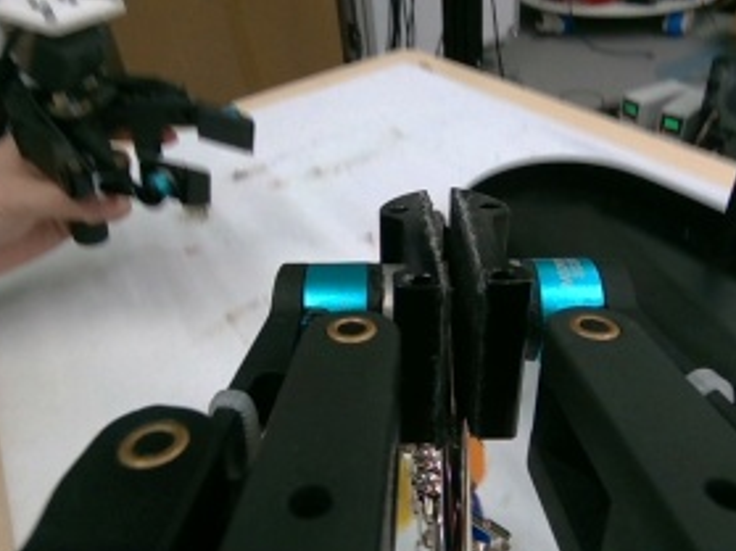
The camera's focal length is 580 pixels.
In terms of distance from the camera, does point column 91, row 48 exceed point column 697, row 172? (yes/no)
No.
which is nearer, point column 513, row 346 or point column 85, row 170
Point column 513, row 346.
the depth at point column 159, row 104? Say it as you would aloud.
Thirty-seven centimetres.
